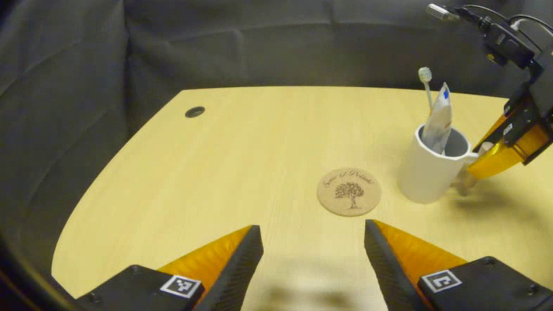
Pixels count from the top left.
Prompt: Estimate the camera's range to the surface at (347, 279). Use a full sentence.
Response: The camera is separated from the surface at (347, 279) by 0.241 metres.

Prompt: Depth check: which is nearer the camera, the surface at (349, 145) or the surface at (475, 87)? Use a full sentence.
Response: Looking at the surface at (349, 145) and the surface at (475, 87), what sits nearer the lens is the surface at (349, 145).

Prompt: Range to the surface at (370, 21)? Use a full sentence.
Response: Measured from the camera, the surface at (370, 21) is 0.502 metres away.

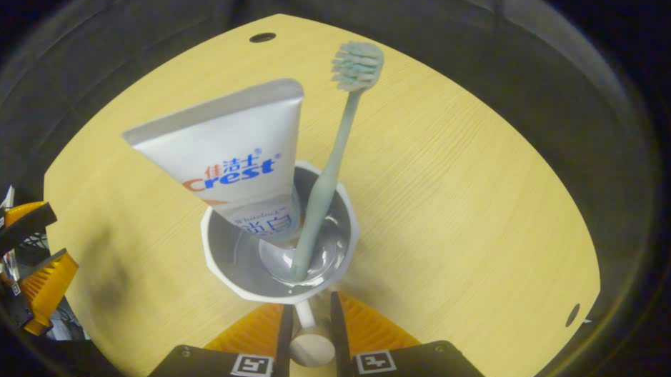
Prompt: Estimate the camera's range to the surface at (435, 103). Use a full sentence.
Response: The camera is separated from the surface at (435, 103) by 0.310 metres.

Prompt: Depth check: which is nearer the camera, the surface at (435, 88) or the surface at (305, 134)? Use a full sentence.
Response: Looking at the surface at (435, 88) and the surface at (305, 134), what sits nearer the lens is the surface at (305, 134).

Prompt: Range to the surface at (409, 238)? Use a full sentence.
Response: Measured from the camera, the surface at (409, 238) is 0.226 metres away.

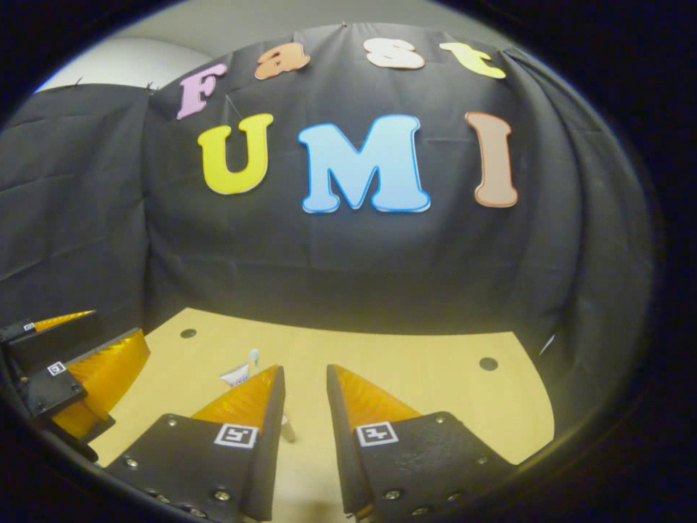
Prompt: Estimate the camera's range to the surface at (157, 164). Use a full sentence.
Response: The camera is separated from the surface at (157, 164) by 0.616 metres.

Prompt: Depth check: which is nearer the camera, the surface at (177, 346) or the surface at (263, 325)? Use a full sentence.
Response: Looking at the surface at (177, 346) and the surface at (263, 325), what sits nearer the lens is the surface at (177, 346).

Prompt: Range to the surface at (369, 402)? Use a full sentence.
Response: Measured from the camera, the surface at (369, 402) is 0.093 metres away.

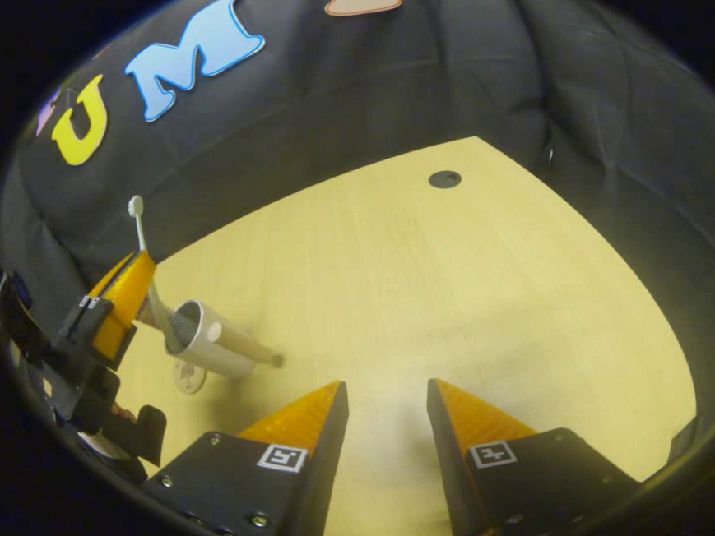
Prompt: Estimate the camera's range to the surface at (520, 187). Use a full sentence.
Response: The camera is separated from the surface at (520, 187) by 0.336 metres.

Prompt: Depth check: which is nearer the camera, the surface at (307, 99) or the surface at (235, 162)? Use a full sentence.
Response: Looking at the surface at (307, 99) and the surface at (235, 162), what sits nearer the lens is the surface at (307, 99).

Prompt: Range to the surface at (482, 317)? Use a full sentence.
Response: Measured from the camera, the surface at (482, 317) is 0.240 metres away.

